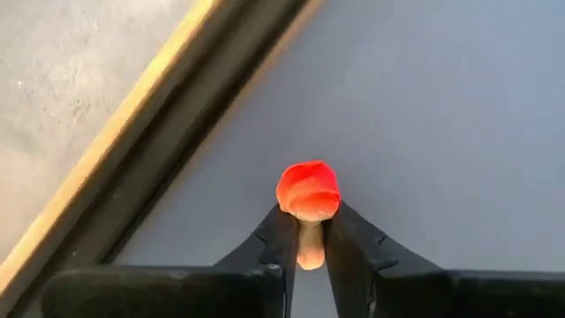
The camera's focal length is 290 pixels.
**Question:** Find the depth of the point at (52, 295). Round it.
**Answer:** Depth: 4 cm.

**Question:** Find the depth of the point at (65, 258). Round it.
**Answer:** Depth: 10 cm.

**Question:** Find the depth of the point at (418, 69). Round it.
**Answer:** Depth: 11 cm.

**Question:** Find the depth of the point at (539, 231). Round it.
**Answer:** Depth: 11 cm.

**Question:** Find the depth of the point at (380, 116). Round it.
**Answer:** Depth: 11 cm.

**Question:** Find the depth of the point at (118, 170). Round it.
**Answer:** Depth: 10 cm.

